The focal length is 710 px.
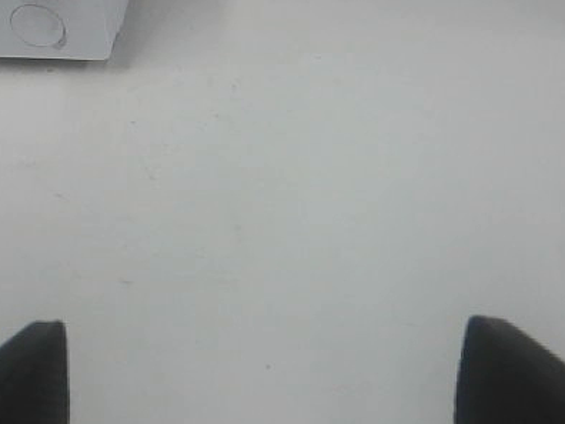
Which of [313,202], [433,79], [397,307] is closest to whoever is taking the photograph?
[397,307]

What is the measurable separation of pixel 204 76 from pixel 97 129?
0.09m

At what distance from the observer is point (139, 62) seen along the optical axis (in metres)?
0.54

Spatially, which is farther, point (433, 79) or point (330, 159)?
point (433, 79)

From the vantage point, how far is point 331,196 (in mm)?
460

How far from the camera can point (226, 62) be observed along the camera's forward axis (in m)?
0.54

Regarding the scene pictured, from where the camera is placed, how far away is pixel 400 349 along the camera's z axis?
15.53 inches

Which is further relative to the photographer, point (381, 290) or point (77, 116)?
point (77, 116)

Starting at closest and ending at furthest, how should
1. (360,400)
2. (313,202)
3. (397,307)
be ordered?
(360,400) → (397,307) → (313,202)

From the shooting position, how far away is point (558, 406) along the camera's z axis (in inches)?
3.55

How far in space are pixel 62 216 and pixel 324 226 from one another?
164mm

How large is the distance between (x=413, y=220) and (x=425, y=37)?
190mm

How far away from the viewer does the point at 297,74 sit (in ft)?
1.75

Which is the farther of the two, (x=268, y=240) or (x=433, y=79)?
(x=433, y=79)

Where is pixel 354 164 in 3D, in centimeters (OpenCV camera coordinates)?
(4.8, -3.2, 47.9)

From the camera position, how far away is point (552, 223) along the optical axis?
1.498ft

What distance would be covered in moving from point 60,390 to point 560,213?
0.41 meters

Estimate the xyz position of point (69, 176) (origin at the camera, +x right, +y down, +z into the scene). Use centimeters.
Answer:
(-13.9, -2.3, 46.1)

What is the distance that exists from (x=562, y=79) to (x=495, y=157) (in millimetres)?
108

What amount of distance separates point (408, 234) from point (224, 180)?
12.3 centimetres

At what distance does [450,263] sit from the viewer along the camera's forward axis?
432mm

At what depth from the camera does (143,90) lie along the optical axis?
515 millimetres

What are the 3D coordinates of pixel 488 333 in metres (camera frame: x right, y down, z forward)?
(0.032, 0.019, 0.112)
